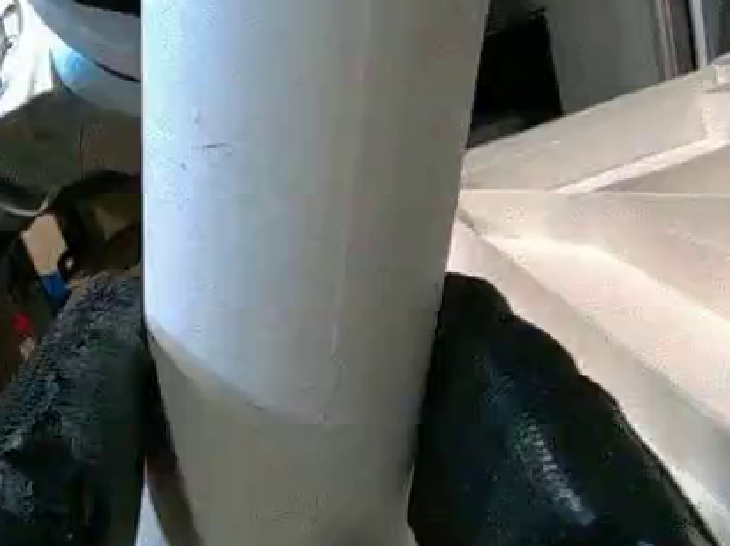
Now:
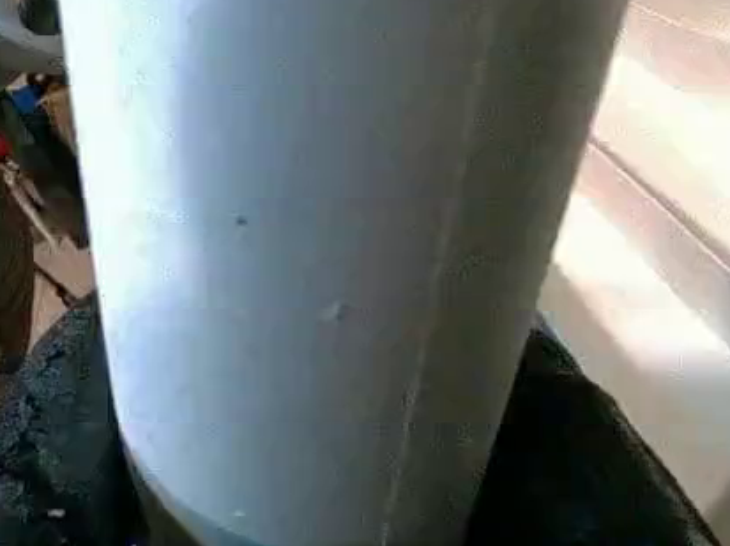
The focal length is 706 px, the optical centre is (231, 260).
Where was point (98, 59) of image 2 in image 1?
out of view
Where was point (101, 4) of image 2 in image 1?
out of view
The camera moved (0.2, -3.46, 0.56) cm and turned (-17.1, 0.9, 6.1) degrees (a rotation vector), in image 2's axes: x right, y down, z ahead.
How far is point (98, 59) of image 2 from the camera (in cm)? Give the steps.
Same point in image 1: out of view, so can't triangulate
Depth ≈ 5.2 cm
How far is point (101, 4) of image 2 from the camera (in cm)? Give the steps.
Same point in image 1: out of view, so can't triangulate
Depth ≈ 5.0 cm
